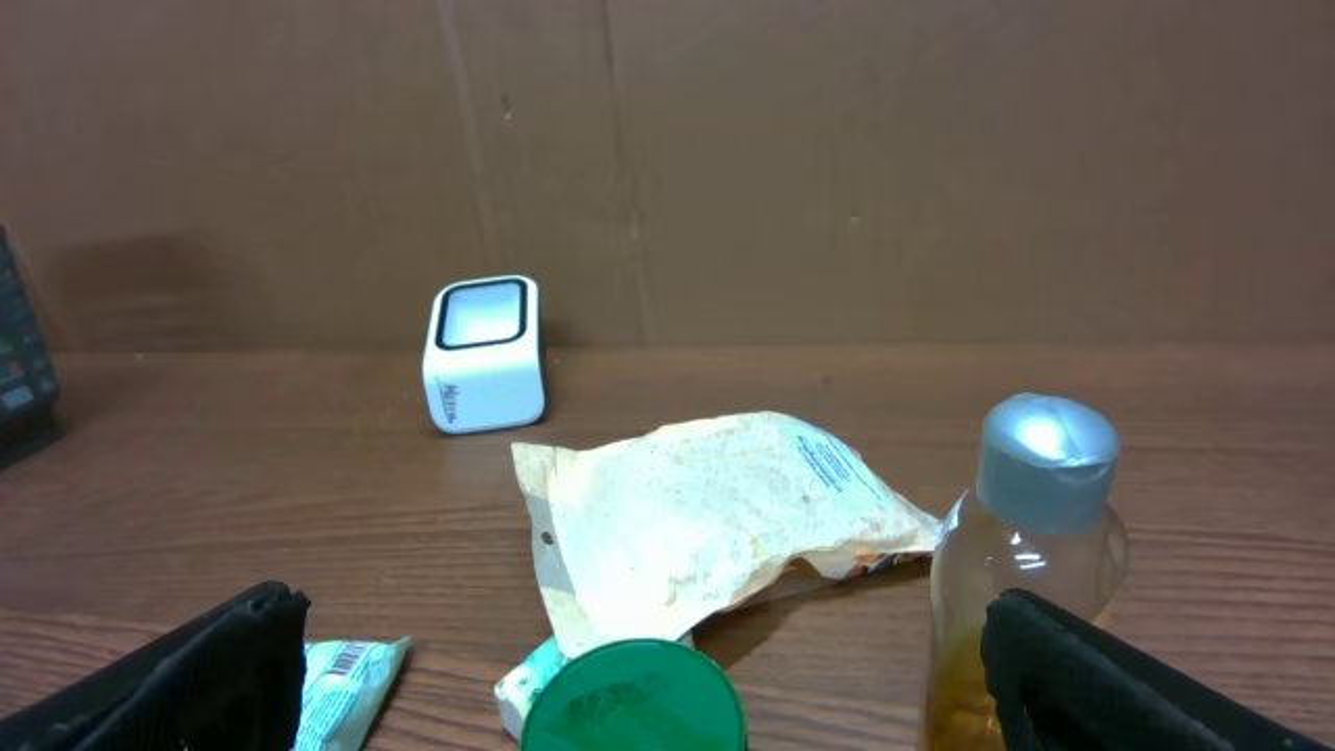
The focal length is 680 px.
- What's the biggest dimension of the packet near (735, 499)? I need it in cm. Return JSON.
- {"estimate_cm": 19}
